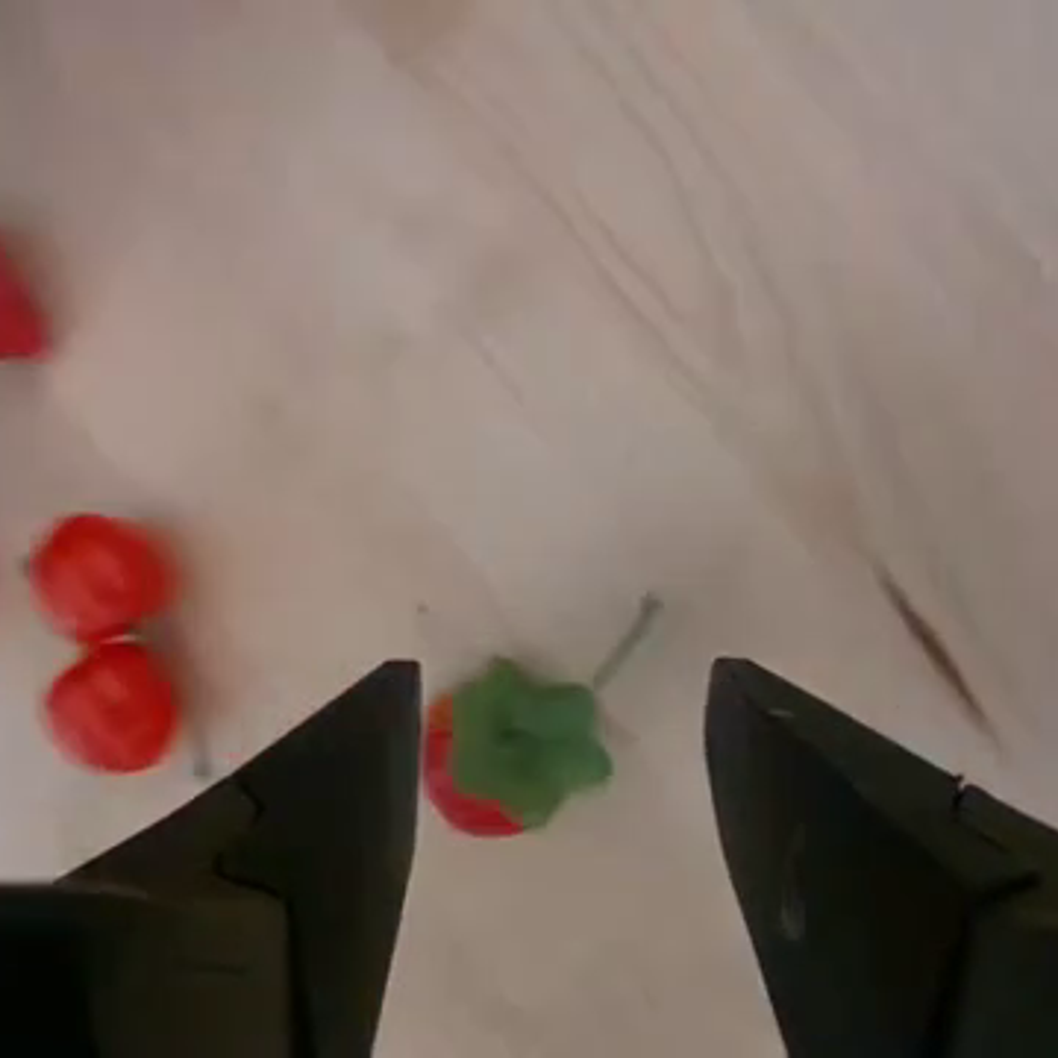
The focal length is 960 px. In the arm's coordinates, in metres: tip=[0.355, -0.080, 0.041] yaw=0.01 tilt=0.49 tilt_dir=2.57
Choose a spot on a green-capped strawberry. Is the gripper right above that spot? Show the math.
Green-capped strawberry: at (506, 753)
Where the gripper would land: (666, 636)
Offset right in the picture ≈ -0.019 m
Offset up in the picture ≈ -0.017 m
Picture right, in the arm's axes = (cos(yaw), sin(yaw)) = (cos(0.01), sin(0.01)) = (1.000, 0.010)
Picture up, in the arm's axes = (-sin(yaw), cos(yaw)) = (-0.010, 1.000)
Move = offset right × picture right + offset up × picture up = -0.019 × (1.000, 0.010) + (-0.017) × (-0.010, 1.000) = (-0.019, -0.017) m
Target = tip + move = (0.355, -0.080) + (-0.019, -0.017) = (0.336, -0.097) m
Distance to move = √((-0.019)² + (-0.017)²) = 0.025 m
Lined up (within 0.02 m)? 0.025 ≥ 0.02, so no
